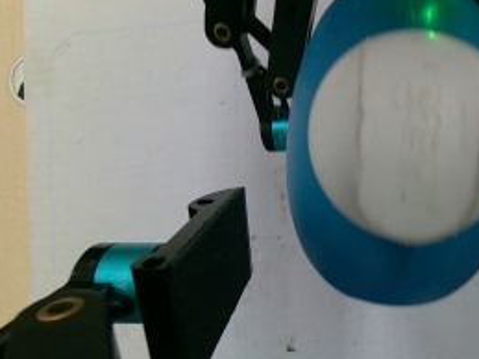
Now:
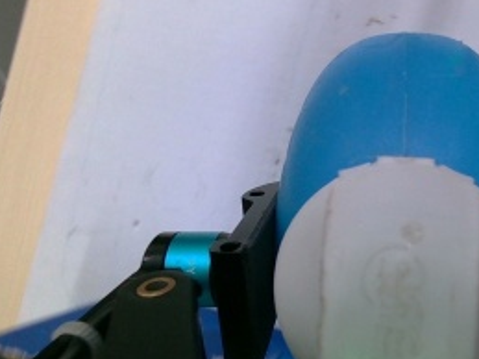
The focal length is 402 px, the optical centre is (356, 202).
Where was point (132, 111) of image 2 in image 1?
hidden
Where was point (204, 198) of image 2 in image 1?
hidden
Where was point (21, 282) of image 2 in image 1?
out of view
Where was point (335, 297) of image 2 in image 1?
moved
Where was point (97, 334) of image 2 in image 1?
on the gripper
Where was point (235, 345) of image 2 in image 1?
on the gripper
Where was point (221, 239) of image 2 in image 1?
on the gripper
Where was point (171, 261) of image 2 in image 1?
on the gripper
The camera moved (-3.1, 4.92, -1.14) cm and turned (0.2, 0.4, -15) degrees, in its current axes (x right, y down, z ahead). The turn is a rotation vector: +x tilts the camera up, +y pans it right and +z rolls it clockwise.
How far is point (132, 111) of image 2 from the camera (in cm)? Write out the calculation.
In image 1: hidden, so can't triangulate
Depth ≈ 38.1 cm
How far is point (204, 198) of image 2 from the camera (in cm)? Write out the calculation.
In image 1: hidden, so can't triangulate
Depth ≈ 37.4 cm
